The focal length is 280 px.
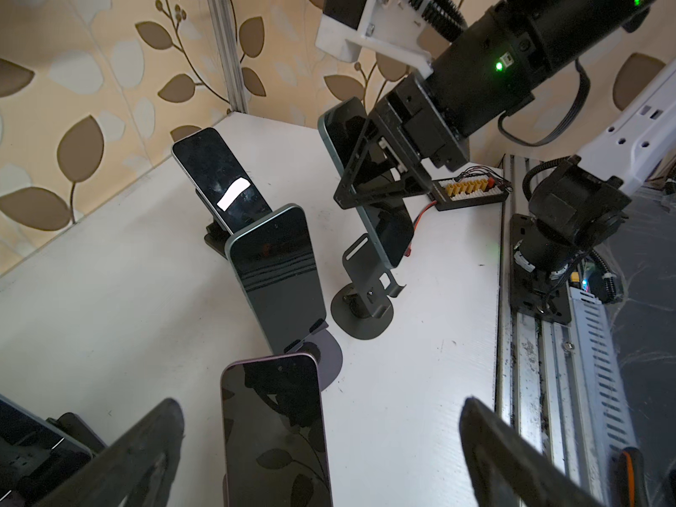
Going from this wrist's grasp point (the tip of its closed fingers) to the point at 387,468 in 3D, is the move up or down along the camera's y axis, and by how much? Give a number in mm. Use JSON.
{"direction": "down", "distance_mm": 149}

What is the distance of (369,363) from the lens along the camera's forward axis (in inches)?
13.70

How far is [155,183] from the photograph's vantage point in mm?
560

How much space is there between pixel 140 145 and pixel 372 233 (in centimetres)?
61.3

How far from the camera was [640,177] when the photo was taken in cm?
31.8

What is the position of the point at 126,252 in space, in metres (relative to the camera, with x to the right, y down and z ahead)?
(-0.347, -0.002, 0.445)

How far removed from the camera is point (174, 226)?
485 millimetres

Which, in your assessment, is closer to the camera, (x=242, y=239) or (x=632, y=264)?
(x=242, y=239)

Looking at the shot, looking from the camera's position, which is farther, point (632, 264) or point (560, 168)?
point (632, 264)

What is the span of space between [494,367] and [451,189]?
0.303 meters

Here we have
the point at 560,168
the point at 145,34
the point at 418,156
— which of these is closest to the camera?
the point at 418,156

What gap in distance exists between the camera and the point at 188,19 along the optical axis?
2.024 ft

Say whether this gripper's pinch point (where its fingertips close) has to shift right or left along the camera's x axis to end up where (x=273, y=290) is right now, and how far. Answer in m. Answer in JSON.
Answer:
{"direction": "left", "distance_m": 0.053}

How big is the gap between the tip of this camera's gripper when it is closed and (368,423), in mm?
246

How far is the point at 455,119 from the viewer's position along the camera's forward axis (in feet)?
0.618

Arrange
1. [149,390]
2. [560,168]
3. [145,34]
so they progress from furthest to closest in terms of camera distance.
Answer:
[145,34], [560,168], [149,390]

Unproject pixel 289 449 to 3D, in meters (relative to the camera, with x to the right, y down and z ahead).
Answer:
(-0.034, 0.128, 0.195)

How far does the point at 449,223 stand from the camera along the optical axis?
509 mm

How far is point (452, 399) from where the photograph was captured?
0.326m

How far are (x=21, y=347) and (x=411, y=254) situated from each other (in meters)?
0.547

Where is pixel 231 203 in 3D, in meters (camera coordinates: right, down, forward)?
(-0.147, -0.064, 0.381)

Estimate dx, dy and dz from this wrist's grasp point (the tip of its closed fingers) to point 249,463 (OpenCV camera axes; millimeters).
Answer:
(-55, 84, 94)

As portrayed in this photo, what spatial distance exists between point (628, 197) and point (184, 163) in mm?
514

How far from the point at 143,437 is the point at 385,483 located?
27.6 cm

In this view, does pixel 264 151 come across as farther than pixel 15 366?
Yes

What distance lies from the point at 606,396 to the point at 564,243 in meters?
0.171

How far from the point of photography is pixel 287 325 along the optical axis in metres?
0.284
